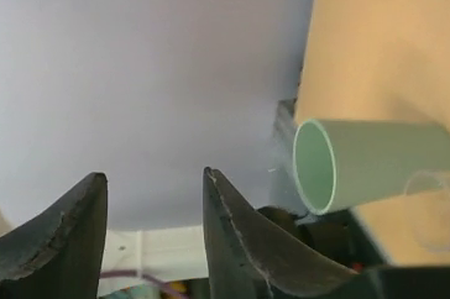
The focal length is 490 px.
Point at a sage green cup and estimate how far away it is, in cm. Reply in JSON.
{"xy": [349, 163], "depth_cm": 40.5}
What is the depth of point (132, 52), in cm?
75.0
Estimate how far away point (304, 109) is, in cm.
76.0
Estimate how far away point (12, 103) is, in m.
0.764
